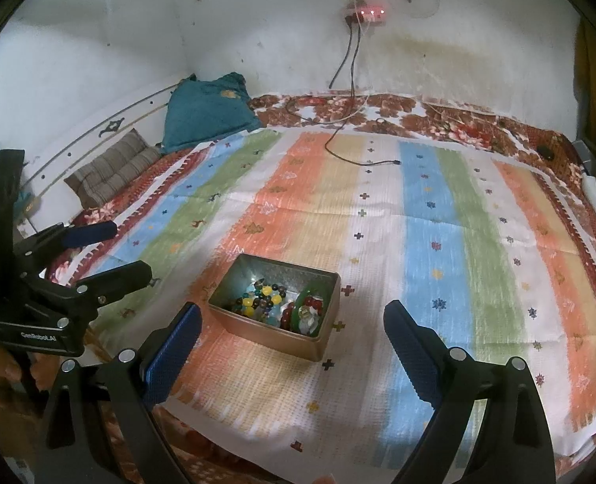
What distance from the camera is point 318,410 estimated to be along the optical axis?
0.217 metres

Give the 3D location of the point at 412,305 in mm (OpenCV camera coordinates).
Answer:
(158, 88, 303)

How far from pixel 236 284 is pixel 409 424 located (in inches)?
11.25

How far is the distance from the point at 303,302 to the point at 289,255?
0.097 metres

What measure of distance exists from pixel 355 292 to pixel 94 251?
23.34 inches

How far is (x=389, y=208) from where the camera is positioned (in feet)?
1.474

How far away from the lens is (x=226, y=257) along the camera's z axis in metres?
0.401

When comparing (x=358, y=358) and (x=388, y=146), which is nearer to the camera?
(x=358, y=358)

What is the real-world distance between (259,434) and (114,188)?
0.848 m

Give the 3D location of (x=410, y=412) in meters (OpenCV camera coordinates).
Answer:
(0.126, 0.190, 0.200)

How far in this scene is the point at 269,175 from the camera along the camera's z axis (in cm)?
58.6

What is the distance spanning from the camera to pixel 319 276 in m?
0.297

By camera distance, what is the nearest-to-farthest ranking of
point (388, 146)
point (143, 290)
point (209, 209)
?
point (143, 290) → point (209, 209) → point (388, 146)

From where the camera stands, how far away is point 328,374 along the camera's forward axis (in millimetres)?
252

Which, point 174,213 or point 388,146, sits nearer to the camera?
point 174,213

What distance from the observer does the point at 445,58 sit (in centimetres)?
64.6

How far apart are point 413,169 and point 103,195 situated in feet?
3.156

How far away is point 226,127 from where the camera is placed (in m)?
0.832

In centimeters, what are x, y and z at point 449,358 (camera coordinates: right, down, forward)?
(5.4, 4.1, 6.6)

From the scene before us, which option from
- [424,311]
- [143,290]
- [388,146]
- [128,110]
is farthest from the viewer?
[128,110]

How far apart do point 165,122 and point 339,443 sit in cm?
122.9

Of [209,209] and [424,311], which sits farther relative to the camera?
[209,209]

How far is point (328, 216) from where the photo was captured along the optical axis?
1.495 feet
